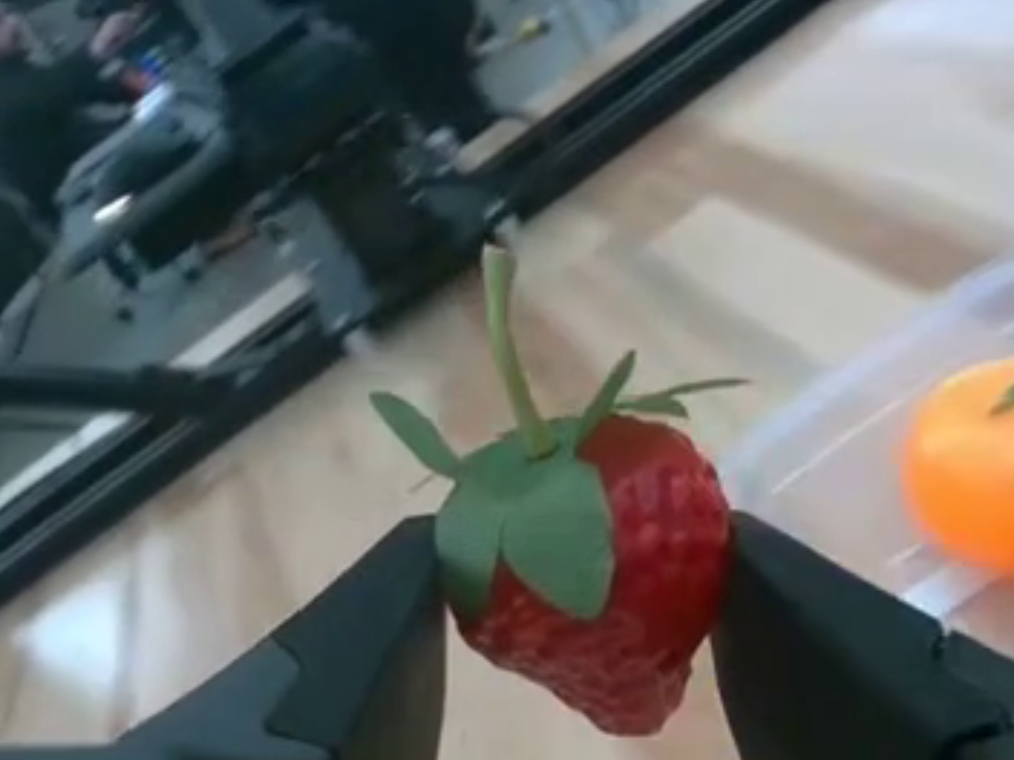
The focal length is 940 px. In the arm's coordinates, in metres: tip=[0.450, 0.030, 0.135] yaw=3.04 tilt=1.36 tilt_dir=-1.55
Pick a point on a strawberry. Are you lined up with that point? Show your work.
Strawberry: pixel (597, 565)
Spot straight below the gripper: (579, 547)
Gap right in the image ≈ 0.007 m
Gap up in the image ≈ -0.017 m
Image right, in the arm's axes = (cos(yaw), sin(yaw)) = (cos(3.04), sin(3.04)) = (-0.995, 0.101)
Image up, in the arm's axes = (-sin(yaw), cos(yaw)) = (-0.101, -0.995)
Move = gap right * image right + gap up * image up = 0.007 * (-0.995, 0.101) + (-0.017) * (-0.101, -0.995) = (-0.005, 0.018) m
Goal = tip + move = (0.450, 0.030) + (-0.005, 0.018) = (0.445, 0.048) m
Length of the move = sqrt((-0.005)^2 + 0.018^2) = 0.019 m
Lined up (within 0.02 m)? 0.019 < 0.02, so yes
